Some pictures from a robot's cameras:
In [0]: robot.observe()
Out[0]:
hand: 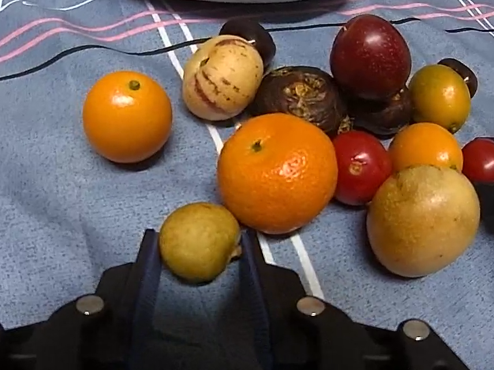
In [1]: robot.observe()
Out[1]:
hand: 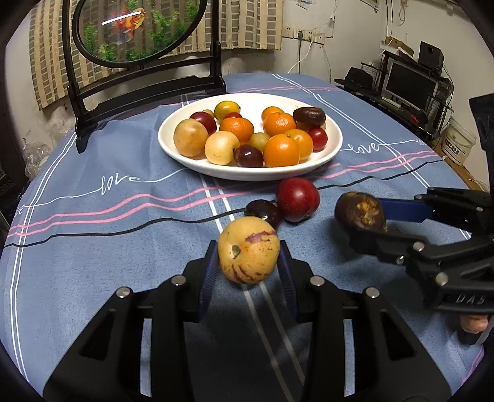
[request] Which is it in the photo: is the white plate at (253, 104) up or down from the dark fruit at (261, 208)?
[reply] up
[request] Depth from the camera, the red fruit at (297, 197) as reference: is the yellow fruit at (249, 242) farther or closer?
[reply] closer
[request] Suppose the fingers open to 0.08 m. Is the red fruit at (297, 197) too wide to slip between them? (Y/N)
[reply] N
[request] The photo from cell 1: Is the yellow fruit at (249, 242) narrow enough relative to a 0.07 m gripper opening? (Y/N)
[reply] Y
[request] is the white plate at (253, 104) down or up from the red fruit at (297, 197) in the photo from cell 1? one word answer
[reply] up
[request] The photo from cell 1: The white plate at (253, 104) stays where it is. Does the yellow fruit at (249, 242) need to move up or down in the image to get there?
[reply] up
